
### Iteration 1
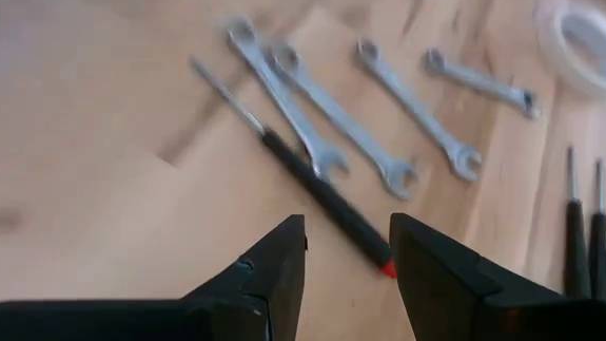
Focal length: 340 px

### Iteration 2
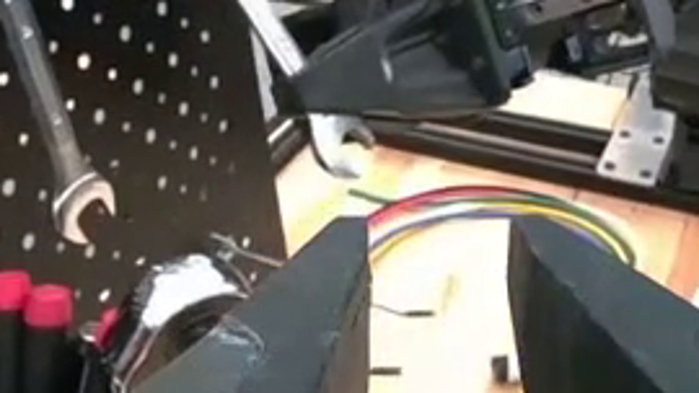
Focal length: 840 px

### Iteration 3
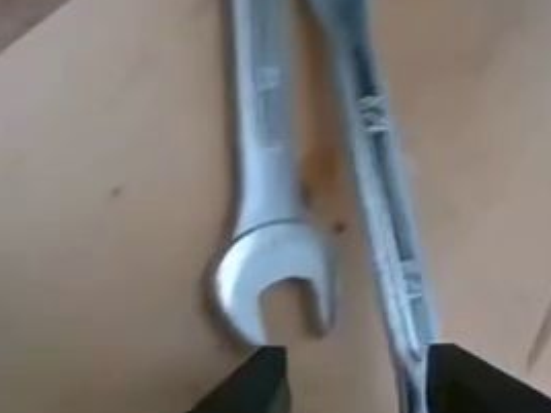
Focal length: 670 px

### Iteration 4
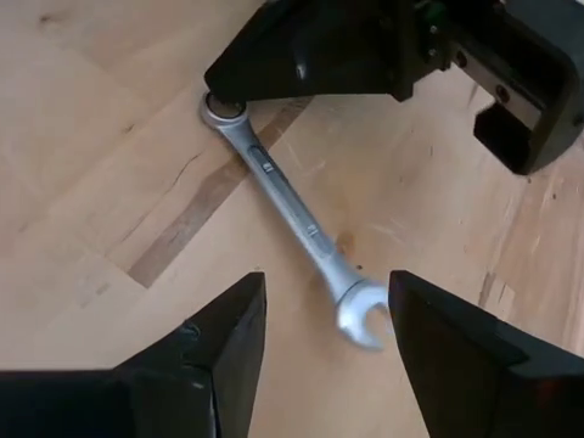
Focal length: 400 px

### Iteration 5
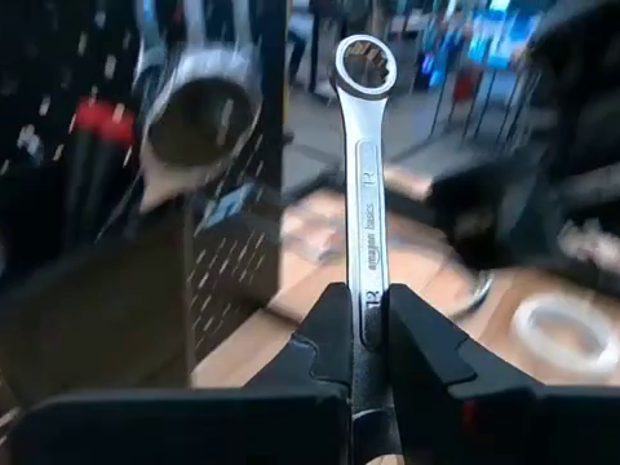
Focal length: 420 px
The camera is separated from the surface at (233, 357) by 43.4 centimeters.
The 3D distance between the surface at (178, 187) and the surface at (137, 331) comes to 7.7 centimeters.
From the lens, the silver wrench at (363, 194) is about 11.3 centimeters away.
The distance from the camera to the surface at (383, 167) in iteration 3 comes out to 13.2 centimeters.
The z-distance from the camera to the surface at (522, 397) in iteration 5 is 4.2 centimeters.
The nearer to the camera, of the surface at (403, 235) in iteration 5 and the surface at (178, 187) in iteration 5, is the surface at (178, 187) in iteration 5.
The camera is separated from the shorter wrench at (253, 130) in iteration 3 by 12.1 centimeters.
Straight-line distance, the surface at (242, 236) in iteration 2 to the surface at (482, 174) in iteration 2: 35.6 centimeters.
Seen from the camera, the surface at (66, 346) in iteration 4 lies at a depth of 12.0 centimeters.
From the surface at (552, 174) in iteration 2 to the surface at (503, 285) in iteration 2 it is 14.2 centimeters.
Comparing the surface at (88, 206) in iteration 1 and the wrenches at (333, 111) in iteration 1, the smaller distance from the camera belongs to the surface at (88, 206) in iteration 1.
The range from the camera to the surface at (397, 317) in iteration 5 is 8.7 centimeters.
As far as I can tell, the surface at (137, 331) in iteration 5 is 19.5 centimeters from the camera.
